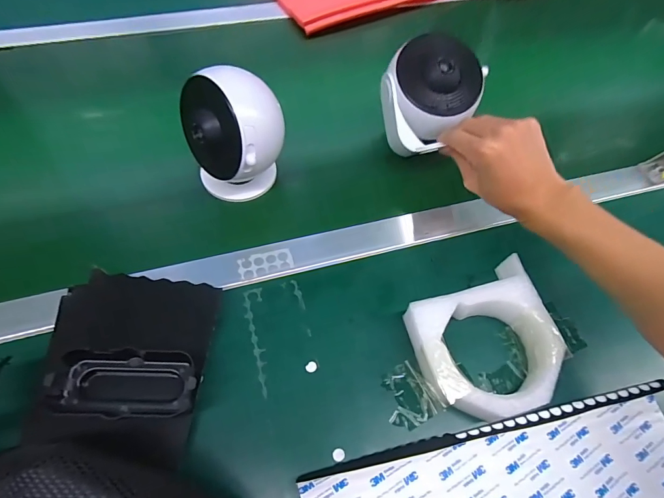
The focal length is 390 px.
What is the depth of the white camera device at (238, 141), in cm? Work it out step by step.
Endpoints: (232, 65), (232, 201)
Physical size ≈ 14.2 cm
Apparent size = 201 - 65 = 136 px
Depth = focal length × physical size / apparent size = 390 × 14.2 / 136 = 40.7 cm
